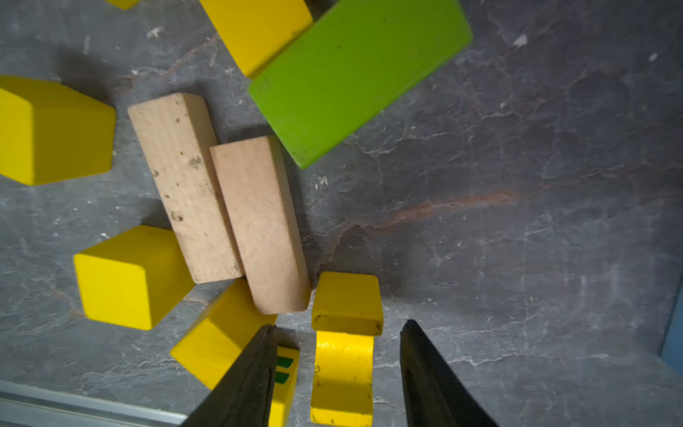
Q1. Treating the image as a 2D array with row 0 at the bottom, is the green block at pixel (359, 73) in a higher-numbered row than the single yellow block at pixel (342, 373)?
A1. yes

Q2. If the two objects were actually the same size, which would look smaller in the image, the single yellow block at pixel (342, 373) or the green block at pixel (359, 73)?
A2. the single yellow block

